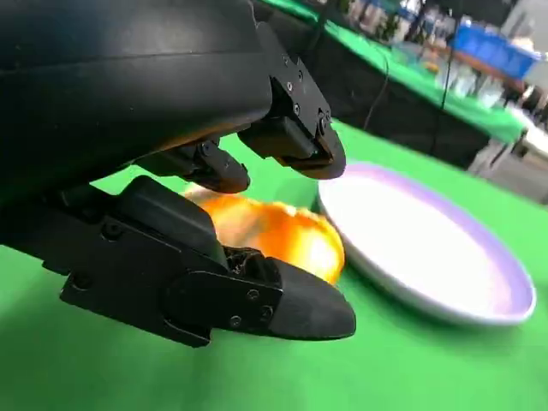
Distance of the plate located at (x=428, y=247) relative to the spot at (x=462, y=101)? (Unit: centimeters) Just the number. 82.0
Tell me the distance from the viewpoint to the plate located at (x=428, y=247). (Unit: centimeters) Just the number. 31.2
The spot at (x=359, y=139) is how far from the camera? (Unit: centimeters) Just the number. 52.5
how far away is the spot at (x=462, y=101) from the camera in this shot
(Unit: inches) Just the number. 37.5
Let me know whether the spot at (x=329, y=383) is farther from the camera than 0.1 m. Yes
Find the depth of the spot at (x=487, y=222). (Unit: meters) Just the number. 0.437
